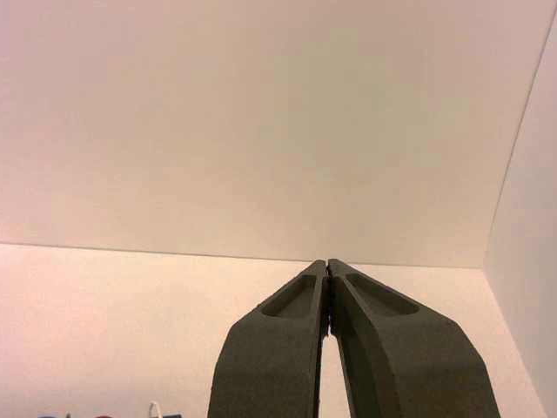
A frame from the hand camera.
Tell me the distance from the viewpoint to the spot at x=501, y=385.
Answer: 18.5 in
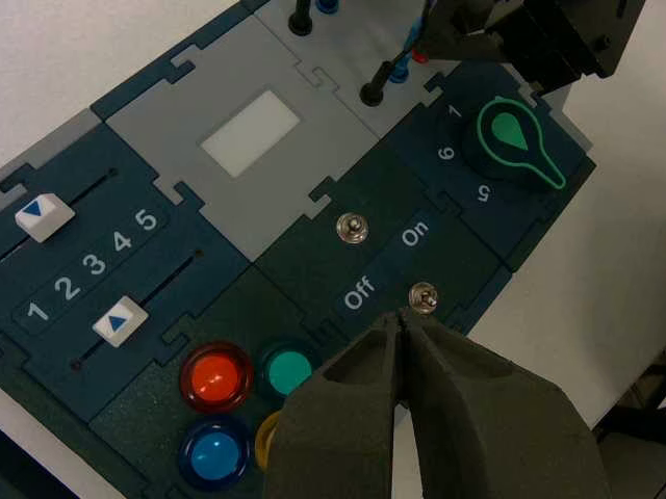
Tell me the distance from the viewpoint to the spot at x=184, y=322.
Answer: 8.6 in
